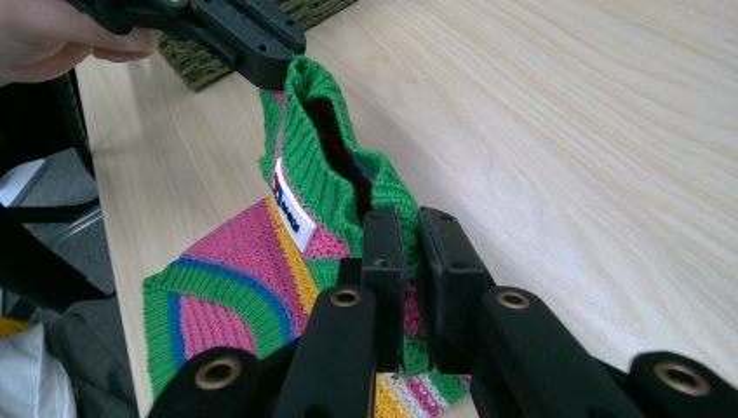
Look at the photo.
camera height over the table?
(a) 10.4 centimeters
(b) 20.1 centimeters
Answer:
b
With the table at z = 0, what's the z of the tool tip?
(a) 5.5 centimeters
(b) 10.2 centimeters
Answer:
b
